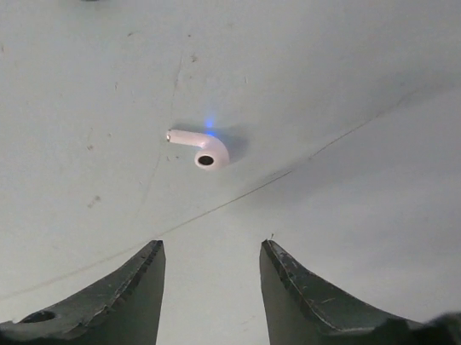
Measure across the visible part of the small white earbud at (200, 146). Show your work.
Actual size ≈ 2.6 cm
Endpoints: (182, 130), (223, 166)
Apparent size = √((223 - 182)² + (166 - 130)²) = 55 px
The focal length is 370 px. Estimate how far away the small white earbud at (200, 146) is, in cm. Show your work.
Distance = focal length · actual size / apparent size = 370 · 2.6 / 55 = 17.5 cm
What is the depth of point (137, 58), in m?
0.168
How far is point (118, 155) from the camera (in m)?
0.177
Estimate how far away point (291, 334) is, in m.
0.092
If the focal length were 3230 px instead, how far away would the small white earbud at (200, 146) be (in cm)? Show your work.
Distance = focal length · actual size / apparent size = 3230 · 2.6 / 55 = 152.7 cm
